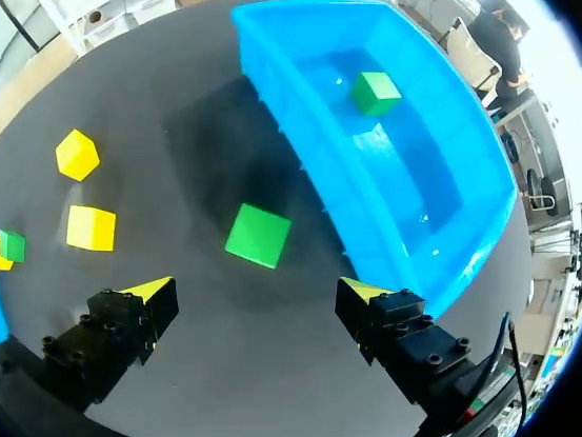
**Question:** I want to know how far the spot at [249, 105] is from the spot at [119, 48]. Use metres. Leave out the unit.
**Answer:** 0.213

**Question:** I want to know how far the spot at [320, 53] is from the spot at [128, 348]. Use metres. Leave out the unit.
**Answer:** 0.253

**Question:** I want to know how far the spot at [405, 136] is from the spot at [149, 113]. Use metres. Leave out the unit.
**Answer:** 0.235

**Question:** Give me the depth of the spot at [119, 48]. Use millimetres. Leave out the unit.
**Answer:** 151

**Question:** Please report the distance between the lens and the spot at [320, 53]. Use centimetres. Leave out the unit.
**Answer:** 17.3

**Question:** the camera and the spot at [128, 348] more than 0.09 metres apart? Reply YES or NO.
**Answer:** NO

